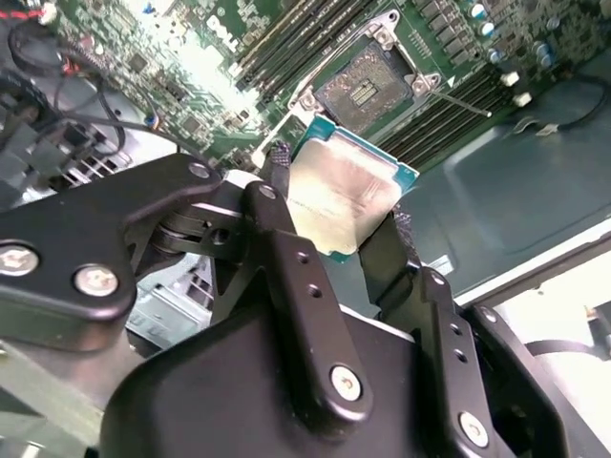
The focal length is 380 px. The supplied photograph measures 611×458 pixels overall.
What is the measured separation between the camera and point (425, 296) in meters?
0.11

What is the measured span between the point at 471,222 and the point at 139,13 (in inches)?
10.80

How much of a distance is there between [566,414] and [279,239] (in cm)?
7.6

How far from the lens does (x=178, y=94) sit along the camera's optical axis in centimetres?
29.9

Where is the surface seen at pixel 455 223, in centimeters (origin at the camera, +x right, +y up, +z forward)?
(10.7, 0.2, 26.7)

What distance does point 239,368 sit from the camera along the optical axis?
6.3 centimetres

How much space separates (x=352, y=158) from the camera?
0.448 ft

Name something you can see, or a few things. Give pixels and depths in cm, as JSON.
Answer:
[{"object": "cpu", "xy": [348, 195], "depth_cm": 14.4}, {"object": "motherboard", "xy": [181, 75], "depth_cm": 29.0}]

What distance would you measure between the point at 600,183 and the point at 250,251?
0.21 meters

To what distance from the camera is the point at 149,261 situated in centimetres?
9.7

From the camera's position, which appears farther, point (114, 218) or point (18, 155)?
point (18, 155)

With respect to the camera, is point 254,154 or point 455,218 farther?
point 254,154

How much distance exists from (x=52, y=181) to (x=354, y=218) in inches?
9.68

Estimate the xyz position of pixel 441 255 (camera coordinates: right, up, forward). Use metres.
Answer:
(0.093, -0.019, 0.256)

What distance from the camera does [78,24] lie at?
0.890ft

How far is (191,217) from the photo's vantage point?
98 millimetres

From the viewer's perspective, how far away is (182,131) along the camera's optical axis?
31.6 cm
